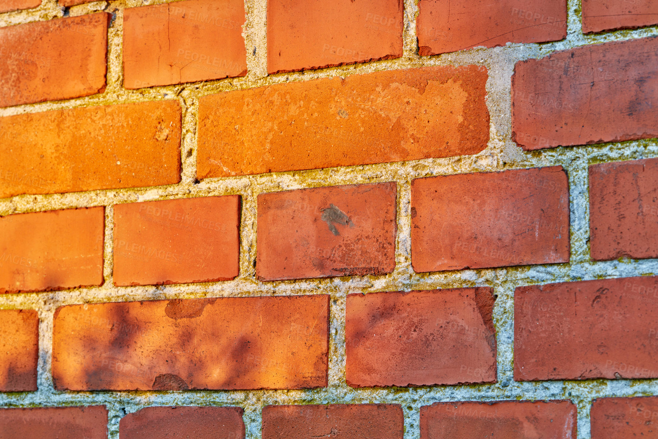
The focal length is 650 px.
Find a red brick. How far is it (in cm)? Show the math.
Position in the image: (343, 120)
Opposite edges: (198, 138), (485, 105)
Size in the image = √((485 - 198)² + (138 - 105)²) = 289 px
True size ≈ 22.5 cm
Depth = focal length × true size / size in the image = 650 × 22.5 / 289 = 50.6 cm
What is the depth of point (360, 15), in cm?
50.9
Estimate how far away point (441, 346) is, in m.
0.489
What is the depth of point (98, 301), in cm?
53.5
